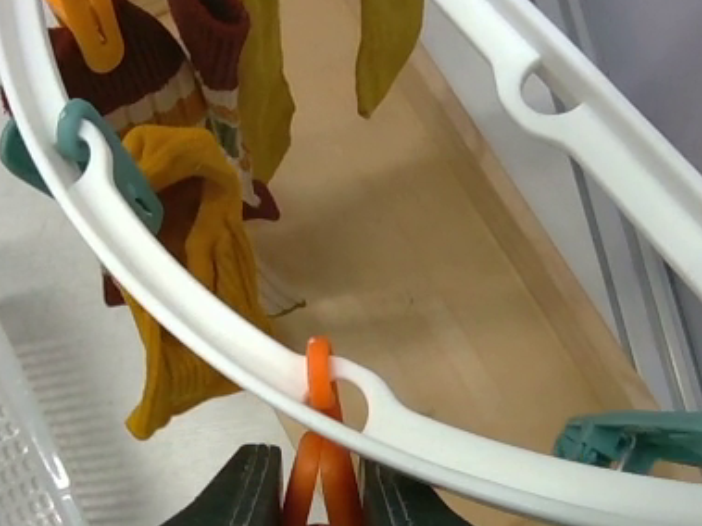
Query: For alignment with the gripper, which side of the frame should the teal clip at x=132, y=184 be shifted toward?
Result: Right
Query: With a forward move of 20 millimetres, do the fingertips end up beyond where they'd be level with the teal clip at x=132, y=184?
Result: Nope
